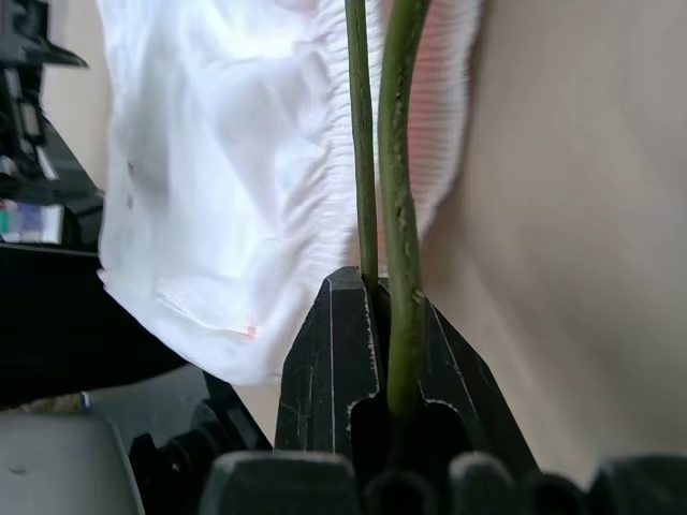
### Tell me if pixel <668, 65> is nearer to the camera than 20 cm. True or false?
true

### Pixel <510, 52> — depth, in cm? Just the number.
12

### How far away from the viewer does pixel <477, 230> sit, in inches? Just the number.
5

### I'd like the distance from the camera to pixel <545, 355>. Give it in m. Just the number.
0.12

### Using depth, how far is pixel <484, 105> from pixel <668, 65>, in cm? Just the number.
4

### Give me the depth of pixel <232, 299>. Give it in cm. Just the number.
20

